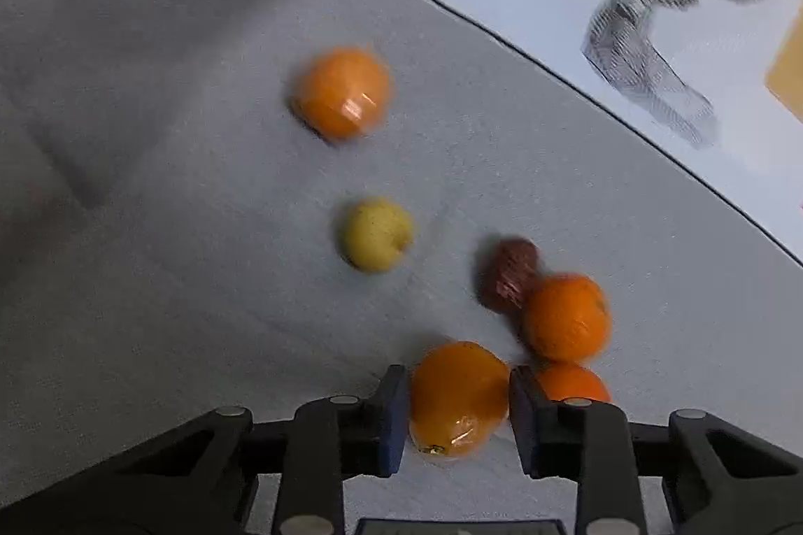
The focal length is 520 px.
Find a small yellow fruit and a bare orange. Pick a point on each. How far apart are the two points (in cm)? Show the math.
Small yellow fruit: at (379, 231), depth ≈ 18.5 cm
Bare orange: at (566, 310), depth ≈ 19.9 cm
Difference across the image ≈ 7.6 cm
Depth difference = 19.9 - 18.5 = 1.4 cm
Distance = sqrt(difference across the image^2 + depth difference^2) = sqrt(7.6^2 + 1.4^2) = 7.7 cm
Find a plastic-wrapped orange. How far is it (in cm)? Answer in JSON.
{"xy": [344, 92], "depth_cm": 19.4}
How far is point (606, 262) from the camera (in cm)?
25.6
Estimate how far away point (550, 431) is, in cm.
10.2
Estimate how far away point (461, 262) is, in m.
0.22
